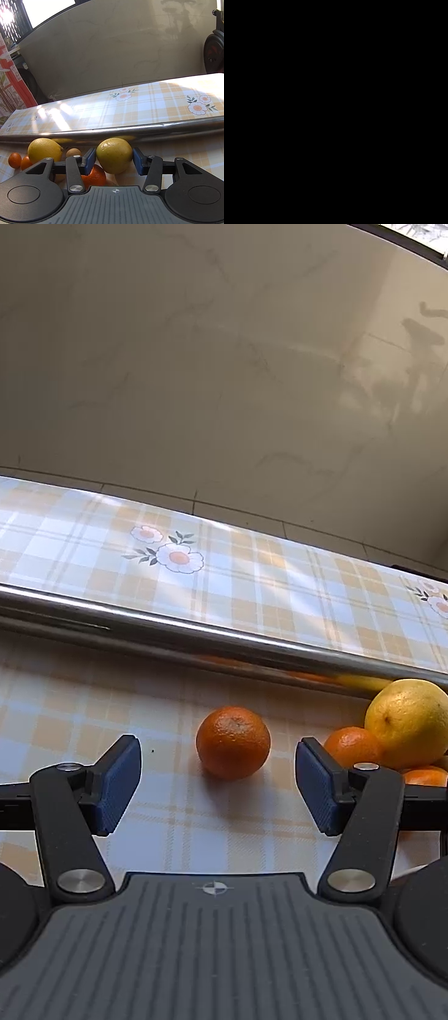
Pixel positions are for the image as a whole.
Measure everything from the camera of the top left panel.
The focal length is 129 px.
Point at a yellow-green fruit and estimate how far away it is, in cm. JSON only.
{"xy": [114, 155], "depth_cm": 12.4}
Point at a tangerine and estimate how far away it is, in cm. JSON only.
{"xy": [94, 176], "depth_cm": 13.7}
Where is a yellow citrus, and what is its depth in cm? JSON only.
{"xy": [44, 150], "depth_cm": 17.9}
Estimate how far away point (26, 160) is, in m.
0.190
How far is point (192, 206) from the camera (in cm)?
3.9
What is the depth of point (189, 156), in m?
0.152
